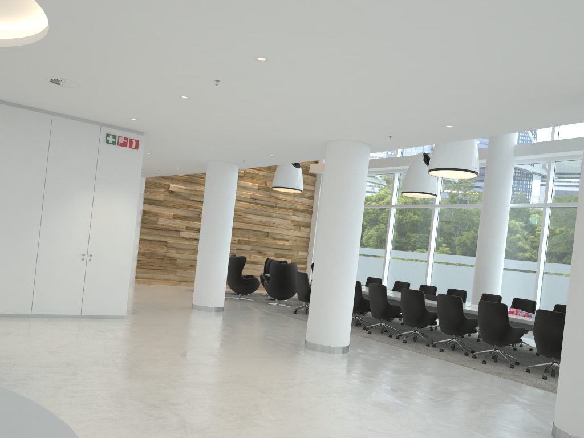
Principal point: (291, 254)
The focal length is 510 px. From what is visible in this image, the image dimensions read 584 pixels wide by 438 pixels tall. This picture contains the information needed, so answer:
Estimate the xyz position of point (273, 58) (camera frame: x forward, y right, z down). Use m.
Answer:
(4.52, -0.17, -1.75)

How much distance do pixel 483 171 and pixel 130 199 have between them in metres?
9.47

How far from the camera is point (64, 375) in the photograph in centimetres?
480

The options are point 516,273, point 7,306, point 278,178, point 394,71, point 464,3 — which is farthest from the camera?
point 278,178

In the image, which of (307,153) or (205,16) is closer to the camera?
(205,16)

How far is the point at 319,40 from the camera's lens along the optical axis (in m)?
4.04

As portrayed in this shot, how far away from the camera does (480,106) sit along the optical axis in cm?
523

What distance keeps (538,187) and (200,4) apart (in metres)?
10.9

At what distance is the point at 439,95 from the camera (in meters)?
5.02

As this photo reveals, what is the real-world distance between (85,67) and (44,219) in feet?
10.1

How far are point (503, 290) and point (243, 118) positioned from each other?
8.96 metres

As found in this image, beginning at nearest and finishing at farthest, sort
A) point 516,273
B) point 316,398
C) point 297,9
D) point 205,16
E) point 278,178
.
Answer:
point 297,9 → point 205,16 → point 316,398 → point 516,273 → point 278,178

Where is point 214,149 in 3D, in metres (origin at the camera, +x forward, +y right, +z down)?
(9.20, -1.41, -1.90)

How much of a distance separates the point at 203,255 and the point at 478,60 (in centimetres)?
731

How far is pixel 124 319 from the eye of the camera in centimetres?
829

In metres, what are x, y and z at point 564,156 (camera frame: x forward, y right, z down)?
(11.70, 6.30, -2.26)

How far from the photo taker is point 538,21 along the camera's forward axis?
3368mm

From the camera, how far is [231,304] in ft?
39.4

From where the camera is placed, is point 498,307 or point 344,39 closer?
point 344,39

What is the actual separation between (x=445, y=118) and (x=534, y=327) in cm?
350

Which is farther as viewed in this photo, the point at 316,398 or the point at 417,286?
the point at 417,286

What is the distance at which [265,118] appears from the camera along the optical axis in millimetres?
6616

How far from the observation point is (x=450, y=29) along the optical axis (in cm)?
362
